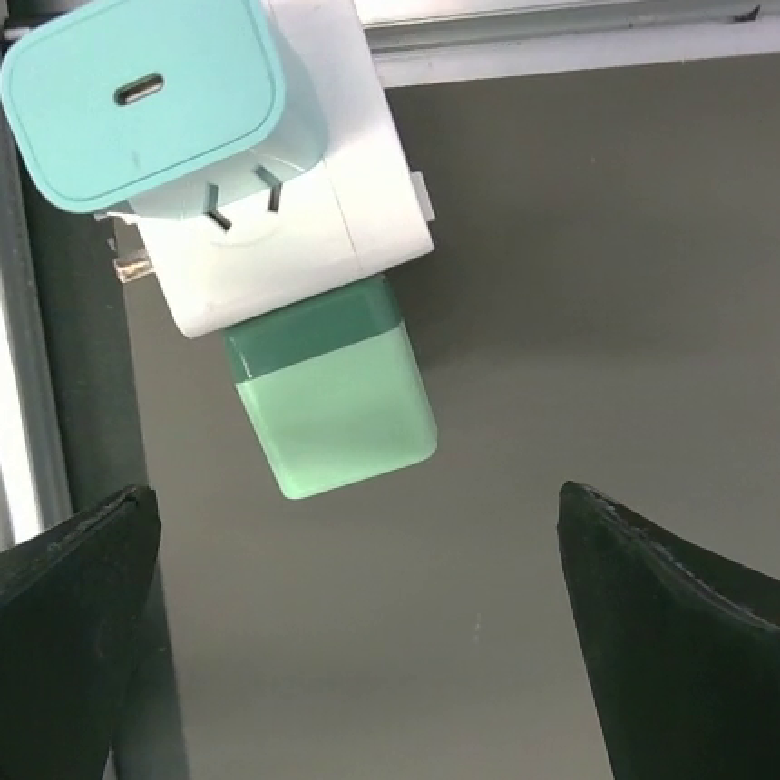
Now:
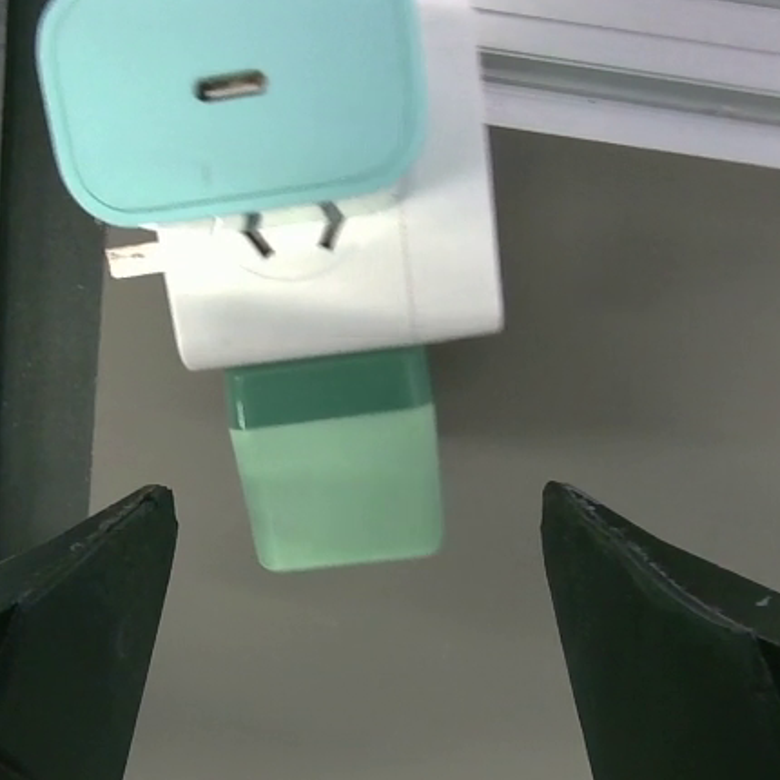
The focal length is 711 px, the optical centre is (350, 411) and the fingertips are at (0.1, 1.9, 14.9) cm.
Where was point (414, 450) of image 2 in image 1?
[393, 369]
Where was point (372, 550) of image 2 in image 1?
[377, 465]
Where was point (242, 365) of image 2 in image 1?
[231, 325]
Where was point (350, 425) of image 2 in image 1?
[333, 358]
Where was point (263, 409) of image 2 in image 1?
[259, 359]
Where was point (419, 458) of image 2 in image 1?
[400, 375]
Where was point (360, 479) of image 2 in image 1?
[351, 403]
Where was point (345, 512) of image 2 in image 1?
[346, 435]
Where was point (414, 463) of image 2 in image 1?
[396, 380]
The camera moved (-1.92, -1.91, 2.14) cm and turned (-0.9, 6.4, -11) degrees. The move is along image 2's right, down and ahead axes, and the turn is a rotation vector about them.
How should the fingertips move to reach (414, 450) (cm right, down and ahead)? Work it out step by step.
Same point in image 1: (393, 369)
Lens distortion: small
Corrected for the turn = (393, 369) rotated by (0.9, -6.4, 11) degrees = (322, 359)
Disparity in x = 322 - 414 = -92 px
Pixels from centre = 322 - 350 = -28 px
Depth = (focal length · move right - pixels from centre · move ahead) / disparity = (711 · (-1.92) - (-28) · 2.14) / (-92) = (-1365.12 - (-59.92)) / (-92) = -1305.2 / (-92) = 14.2 cm
Right of the camera = (x - centre x) · depth / focal length = (414 - 350) · 14.2 / 711 = 1.3 cm
Down from the camera = (y - centre y) · depth / focal length = (450 - 411) · 14.2 / 711 = 0.8 cm
From the fingertips = (right, down, depth) - fingertips = (1.3, 0.8, 14.2) - (0.1, 1.9, 14.9) = (1.2, -1.1, -0.7) cm
Between the fingers? maybe
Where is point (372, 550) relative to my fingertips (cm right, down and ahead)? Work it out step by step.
Same point in image 1: (377, 465)
Lens distortion: small
Corrected for the turn = (377, 465) rotated by (0.9, -6.4, 11) degrees = (288, 451)
Disparity in y = 451 - 550 = -99 px
Pixels from centre = 451 - 411 = 40 px
Depth = (focal length · move down - pixels from centre · move ahead) / disparity = (711 · (-1.91) - 40 · 2.14) / (-99) = (-1358.01 - 85.6) / (-99) = -1443.61 / (-99) = 14.6 cm
Right of the camera = (x - centre x) · depth / focal length = (372 - 350) · 14.6 / 711 = 0.5 cm
Down from the camera = (y - centre y) · depth / focal length = (550 - 411) · 14.6 / 711 = 2.9 cm
From the fingertips = (right, down, depth) - fingertips = (0.5, 2.9, 14.6) - (0.1, 1.9, 14.9) = (0.4, 1.0, -0.3) cm
Between the fingers? yes
